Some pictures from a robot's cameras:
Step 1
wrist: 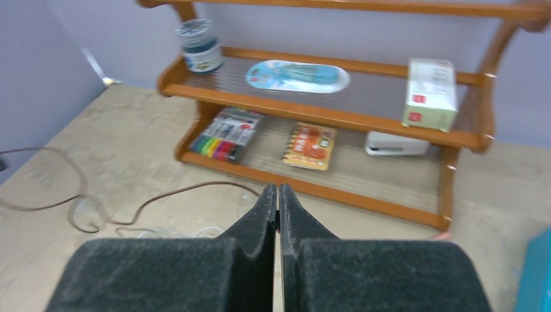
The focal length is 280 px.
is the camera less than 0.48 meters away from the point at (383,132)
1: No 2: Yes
2: Yes
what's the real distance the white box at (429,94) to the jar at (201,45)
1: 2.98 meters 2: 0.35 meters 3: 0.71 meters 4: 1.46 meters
2: 0.35 meters
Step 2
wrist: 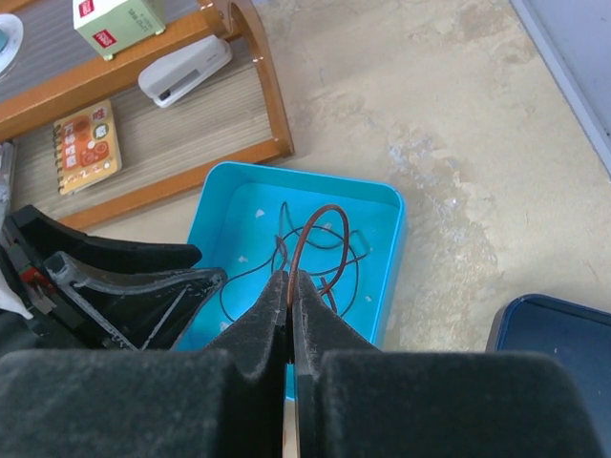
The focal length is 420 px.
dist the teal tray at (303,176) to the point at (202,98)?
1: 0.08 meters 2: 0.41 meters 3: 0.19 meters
3: 0.19 meters
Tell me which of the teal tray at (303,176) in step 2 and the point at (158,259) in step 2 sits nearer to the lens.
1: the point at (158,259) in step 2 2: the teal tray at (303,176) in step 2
1: the point at (158,259) in step 2
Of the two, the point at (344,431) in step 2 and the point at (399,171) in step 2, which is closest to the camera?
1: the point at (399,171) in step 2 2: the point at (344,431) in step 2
2: the point at (344,431) in step 2
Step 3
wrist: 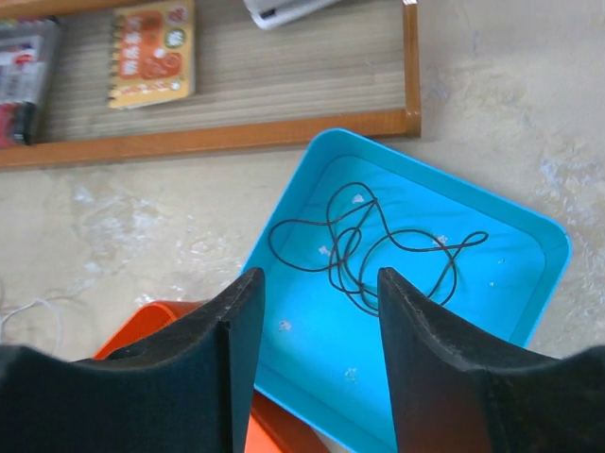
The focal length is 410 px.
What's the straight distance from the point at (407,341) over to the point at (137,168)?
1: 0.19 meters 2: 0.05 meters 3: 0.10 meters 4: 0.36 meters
4: 0.36 meters
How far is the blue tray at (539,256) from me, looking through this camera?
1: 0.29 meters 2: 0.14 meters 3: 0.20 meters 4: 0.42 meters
1: 0.29 meters
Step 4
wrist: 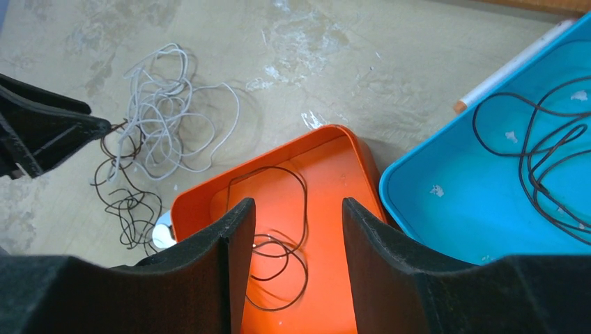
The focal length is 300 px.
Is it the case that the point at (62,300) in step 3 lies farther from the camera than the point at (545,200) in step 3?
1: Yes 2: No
1: Yes
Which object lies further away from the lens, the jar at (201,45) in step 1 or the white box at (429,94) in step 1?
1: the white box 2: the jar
2: the jar
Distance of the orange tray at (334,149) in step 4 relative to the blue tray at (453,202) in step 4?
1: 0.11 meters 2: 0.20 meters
1: 0.11 meters
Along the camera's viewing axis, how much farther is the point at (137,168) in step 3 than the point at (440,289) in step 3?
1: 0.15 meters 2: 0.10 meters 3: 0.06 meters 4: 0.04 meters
2: 0.10 meters
